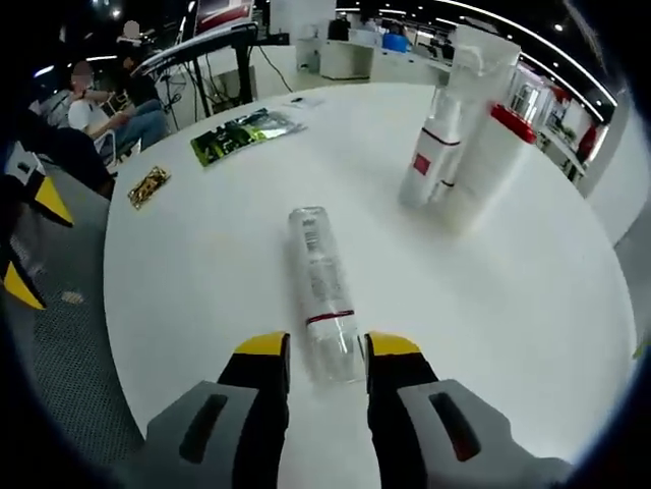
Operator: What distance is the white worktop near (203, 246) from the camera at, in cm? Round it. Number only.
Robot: 17
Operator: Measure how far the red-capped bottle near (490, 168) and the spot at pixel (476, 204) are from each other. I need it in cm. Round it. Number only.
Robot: 3
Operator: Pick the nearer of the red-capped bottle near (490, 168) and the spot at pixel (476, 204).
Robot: red-capped bottle near (490, 168)
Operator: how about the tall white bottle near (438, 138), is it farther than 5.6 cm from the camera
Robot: Yes
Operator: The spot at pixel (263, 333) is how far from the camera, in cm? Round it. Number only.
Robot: 13
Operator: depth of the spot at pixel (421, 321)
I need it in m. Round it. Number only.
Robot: 0.14
